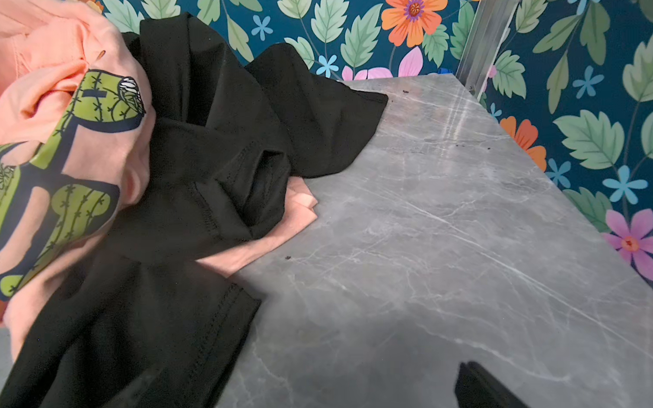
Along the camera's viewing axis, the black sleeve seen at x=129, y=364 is 148 mm out.
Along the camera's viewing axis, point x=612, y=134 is 291 mm out.
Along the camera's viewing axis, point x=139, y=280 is 175 mm out.
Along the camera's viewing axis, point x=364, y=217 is 245 mm out.
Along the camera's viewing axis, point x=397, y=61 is 444 mm out.
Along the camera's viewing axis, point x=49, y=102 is 200 mm out.
